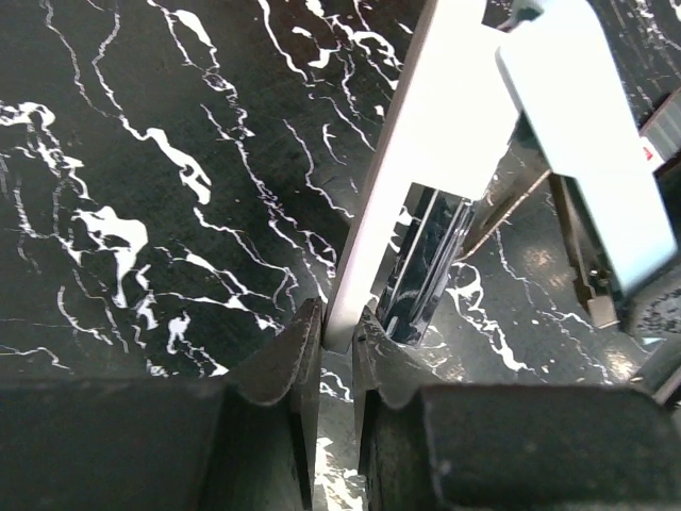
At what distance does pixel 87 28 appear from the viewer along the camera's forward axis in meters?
0.23

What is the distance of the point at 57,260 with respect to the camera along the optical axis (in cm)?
22.4

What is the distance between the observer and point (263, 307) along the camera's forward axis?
0.25m

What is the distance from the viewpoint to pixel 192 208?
24.0 cm

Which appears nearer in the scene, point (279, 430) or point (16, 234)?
point (279, 430)

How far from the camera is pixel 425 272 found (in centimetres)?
11.8

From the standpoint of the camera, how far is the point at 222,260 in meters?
0.24

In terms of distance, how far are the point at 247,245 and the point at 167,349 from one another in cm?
7.4

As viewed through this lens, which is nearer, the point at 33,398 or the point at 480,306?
the point at 33,398

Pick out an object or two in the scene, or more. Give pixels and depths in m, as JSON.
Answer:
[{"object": "chrome staple channel", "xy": [426, 267], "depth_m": 0.118}]

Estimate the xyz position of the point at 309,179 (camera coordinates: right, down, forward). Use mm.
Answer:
(-20, -49, 255)

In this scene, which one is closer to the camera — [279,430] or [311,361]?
[279,430]

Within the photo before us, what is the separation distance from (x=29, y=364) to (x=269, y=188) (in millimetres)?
161

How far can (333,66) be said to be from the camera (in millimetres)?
261

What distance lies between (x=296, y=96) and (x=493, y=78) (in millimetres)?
187

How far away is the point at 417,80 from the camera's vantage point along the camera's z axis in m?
0.09

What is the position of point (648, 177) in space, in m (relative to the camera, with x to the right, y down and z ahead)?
(0.074, -0.020, 0.099)

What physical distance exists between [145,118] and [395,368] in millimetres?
220
